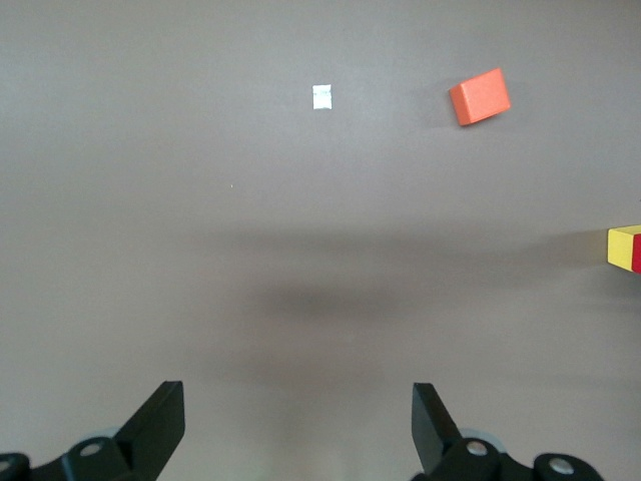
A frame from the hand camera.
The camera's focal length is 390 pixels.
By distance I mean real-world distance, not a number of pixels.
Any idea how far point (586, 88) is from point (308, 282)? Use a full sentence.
The actual distance between point (586, 88) and point (308, 282) is close to 45.0 cm.
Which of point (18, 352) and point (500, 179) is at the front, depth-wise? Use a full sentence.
Looking at point (18, 352) and point (500, 179), the camera sits closer to point (500, 179).
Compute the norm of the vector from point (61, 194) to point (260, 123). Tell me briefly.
The estimated distance from point (260, 123) to point (61, 194) is 31.2 cm.
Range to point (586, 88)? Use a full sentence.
In this image, the depth of point (586, 88) is roughly 49.8 cm.
